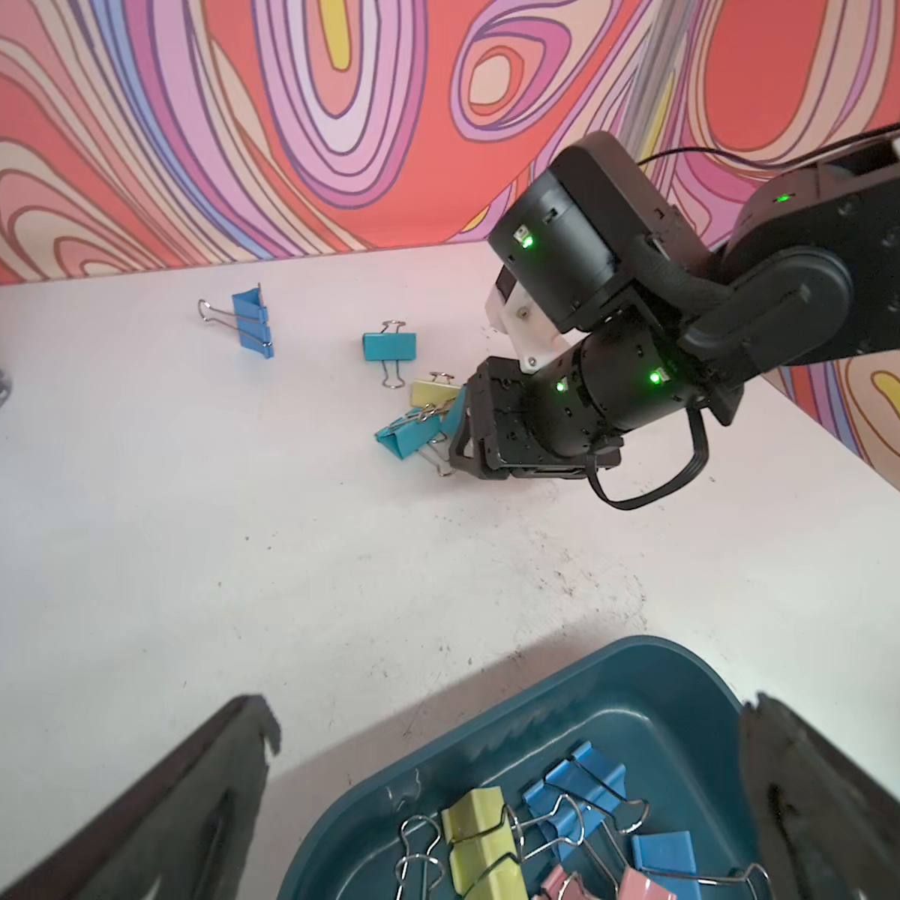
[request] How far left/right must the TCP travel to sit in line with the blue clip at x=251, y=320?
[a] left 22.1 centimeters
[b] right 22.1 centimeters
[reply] a
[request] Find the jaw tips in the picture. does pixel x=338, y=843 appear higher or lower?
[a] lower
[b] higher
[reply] a
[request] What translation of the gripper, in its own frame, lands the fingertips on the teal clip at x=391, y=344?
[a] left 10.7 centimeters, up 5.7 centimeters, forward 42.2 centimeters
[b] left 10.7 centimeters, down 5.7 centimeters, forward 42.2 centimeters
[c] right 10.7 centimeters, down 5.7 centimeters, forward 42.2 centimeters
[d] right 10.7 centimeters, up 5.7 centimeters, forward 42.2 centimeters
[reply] b
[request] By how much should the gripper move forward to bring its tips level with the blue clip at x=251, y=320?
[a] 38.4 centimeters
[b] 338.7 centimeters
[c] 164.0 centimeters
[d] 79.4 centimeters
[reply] a
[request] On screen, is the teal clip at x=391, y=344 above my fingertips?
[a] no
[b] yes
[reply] b
